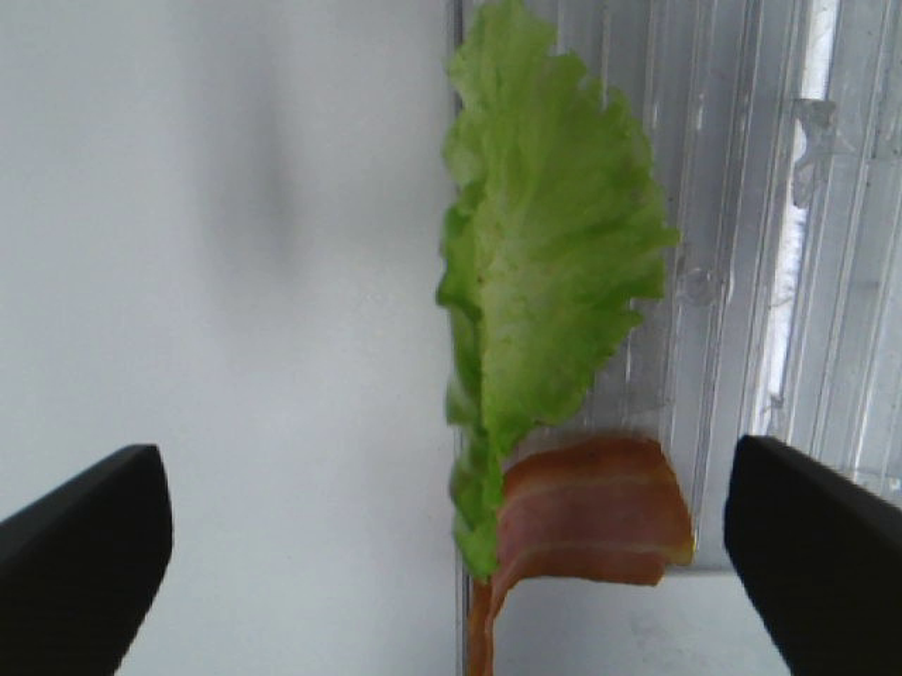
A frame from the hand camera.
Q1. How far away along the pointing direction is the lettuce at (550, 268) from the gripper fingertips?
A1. 65 mm

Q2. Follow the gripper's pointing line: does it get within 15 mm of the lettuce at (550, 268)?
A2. No

